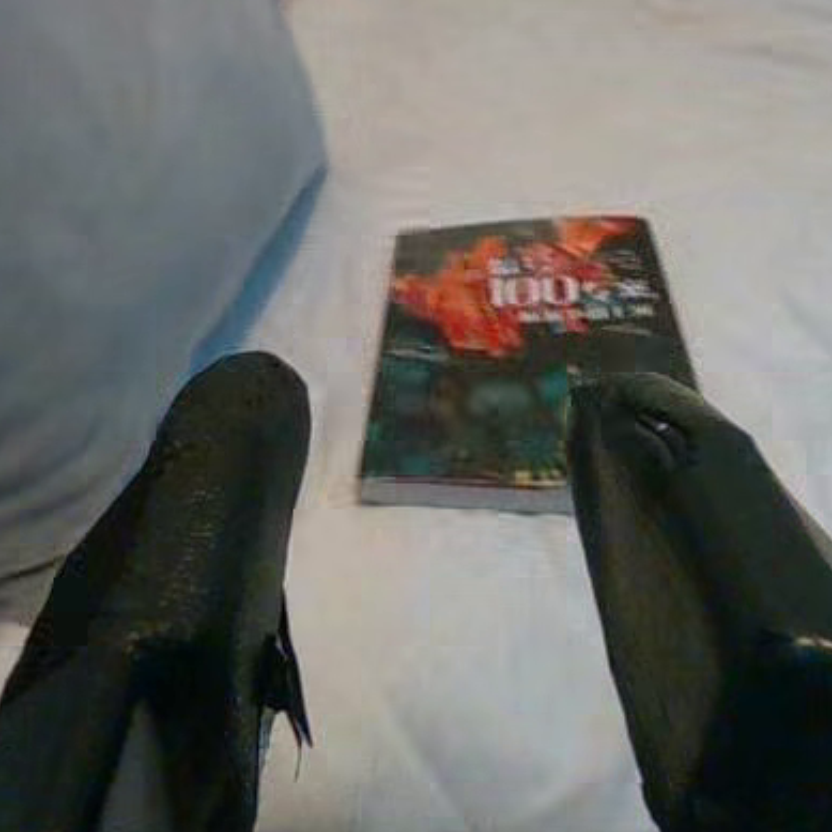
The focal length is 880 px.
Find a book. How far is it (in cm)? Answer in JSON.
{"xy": [512, 311], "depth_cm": 45.3}
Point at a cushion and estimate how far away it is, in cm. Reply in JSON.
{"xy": [3, 144], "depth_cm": 31.0}
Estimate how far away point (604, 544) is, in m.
0.090
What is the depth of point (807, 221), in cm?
52.2
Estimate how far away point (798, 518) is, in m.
0.069
